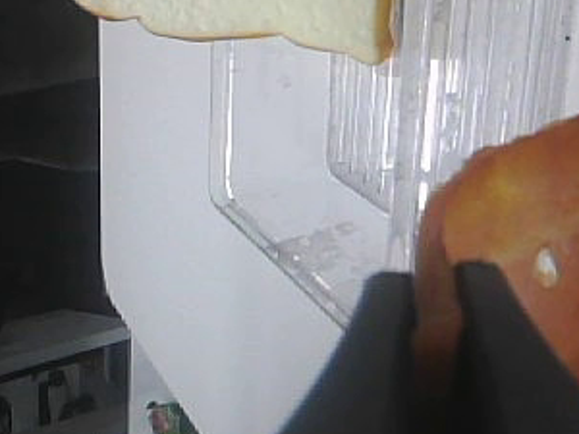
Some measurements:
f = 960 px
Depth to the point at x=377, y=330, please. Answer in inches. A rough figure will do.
4 in
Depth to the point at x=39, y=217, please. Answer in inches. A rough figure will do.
85 in
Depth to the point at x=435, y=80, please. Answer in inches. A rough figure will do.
13 in
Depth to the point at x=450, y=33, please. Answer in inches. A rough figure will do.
12 in
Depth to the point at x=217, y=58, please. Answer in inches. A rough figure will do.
15 in
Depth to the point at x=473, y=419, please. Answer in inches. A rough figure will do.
4 in
